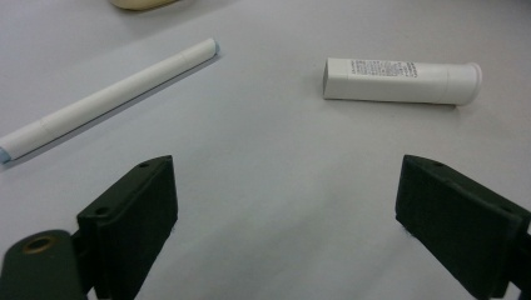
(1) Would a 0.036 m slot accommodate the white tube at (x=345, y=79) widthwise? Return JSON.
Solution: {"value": true}
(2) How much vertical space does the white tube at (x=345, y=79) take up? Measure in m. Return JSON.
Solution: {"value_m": 0.026}
